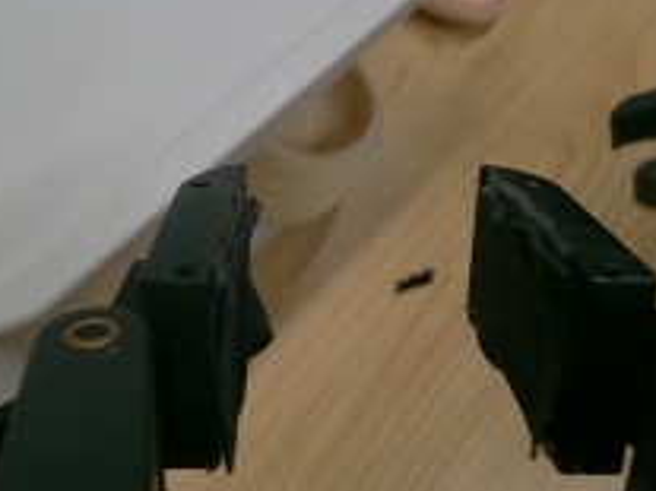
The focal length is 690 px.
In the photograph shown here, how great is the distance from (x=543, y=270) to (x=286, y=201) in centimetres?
21.4

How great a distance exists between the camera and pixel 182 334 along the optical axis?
7.7cm

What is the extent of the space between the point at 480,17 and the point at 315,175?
0.195 metres

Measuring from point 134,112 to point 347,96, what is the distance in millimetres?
172

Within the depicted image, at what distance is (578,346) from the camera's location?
0.254 feet

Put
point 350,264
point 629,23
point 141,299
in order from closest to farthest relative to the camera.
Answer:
point 141,299 → point 350,264 → point 629,23

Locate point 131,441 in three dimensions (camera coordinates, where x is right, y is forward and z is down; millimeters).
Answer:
(-17, 58, 17)

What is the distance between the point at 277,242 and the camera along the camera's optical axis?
0.330m

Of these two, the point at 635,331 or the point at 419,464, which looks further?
the point at 419,464

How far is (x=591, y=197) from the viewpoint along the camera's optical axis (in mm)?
405

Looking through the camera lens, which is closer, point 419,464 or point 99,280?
point 99,280

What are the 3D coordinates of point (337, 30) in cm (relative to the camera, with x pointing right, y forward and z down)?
(0.2, 16.7, -5.3)

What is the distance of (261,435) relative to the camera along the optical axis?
29.3cm

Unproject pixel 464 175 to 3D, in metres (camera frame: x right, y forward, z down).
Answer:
(0.075, 0.383, -0.039)

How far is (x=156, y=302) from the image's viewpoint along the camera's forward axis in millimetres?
76

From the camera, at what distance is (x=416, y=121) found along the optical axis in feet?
1.271

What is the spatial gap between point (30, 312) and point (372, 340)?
21.9 cm

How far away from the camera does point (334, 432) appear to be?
0.304 meters

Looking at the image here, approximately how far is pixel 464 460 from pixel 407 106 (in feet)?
0.628

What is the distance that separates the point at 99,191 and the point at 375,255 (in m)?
0.221

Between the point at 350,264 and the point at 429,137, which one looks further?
the point at 429,137

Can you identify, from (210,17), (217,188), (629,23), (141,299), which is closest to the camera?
(141,299)

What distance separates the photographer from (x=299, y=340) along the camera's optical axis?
31.5 centimetres
